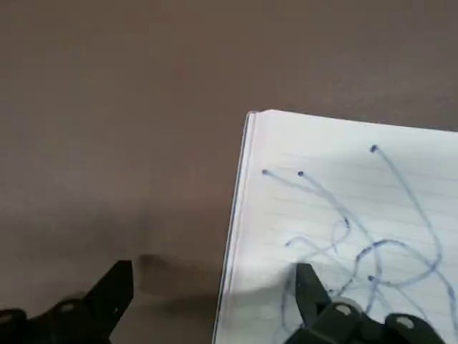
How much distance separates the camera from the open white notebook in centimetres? In camera coordinates, the open white notebook has a depth of 14.2 cm.
